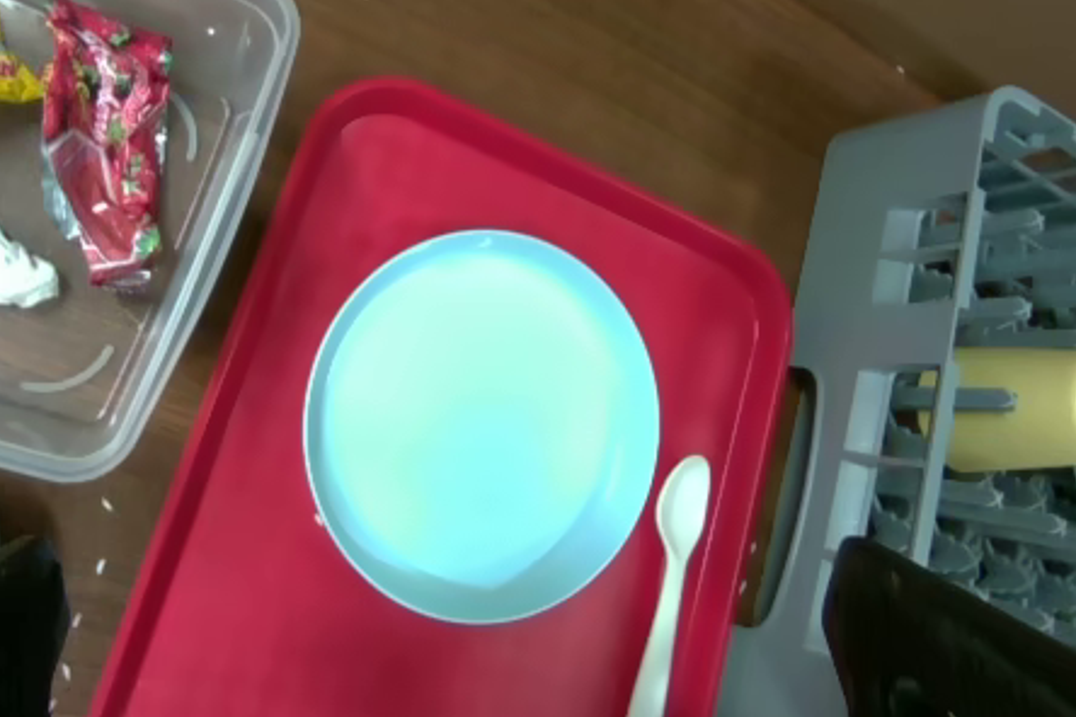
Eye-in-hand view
**Question:** If the arm's fingers were set just wide enough for the red wrapper, would they be too wide for the pale blue plate at (481, 398)?
A. no
B. yes
**Answer:** A

**Question:** Would a computed width ratio of the pale blue plate at (481, 398) over the red wrapper above one be a mistake?
A. no
B. yes
**Answer:** A

**Question:** Is the pixel column number of the red wrapper lower than that of the image's centre column?
A. no
B. yes
**Answer:** B

